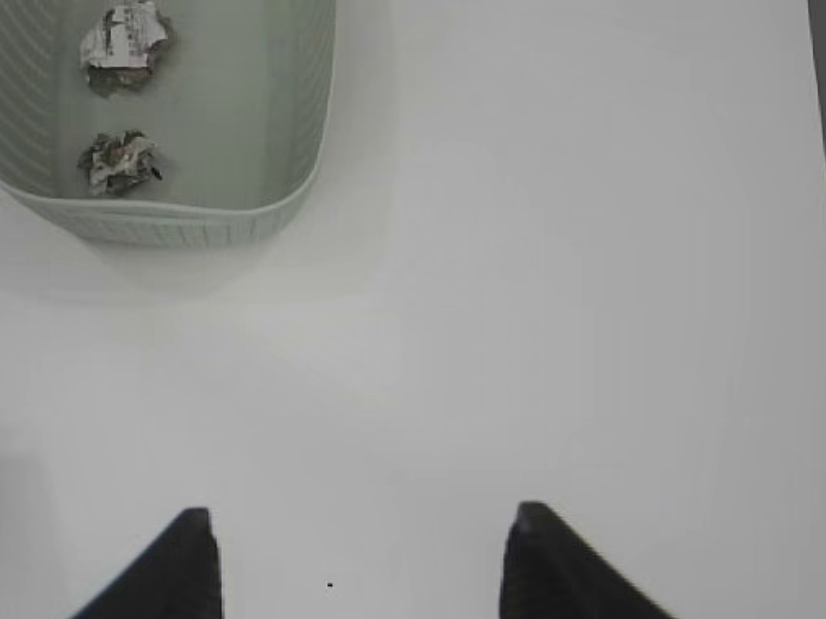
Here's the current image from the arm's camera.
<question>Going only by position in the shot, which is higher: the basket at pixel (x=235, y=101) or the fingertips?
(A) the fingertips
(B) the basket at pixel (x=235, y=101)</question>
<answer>B</answer>
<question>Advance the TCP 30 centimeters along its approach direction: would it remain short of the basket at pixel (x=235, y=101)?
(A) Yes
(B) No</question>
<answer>A</answer>
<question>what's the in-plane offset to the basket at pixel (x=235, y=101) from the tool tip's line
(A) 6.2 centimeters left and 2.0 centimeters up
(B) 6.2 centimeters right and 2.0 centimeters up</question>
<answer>A</answer>
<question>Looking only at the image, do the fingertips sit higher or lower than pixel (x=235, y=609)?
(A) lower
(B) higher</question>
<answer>B</answer>
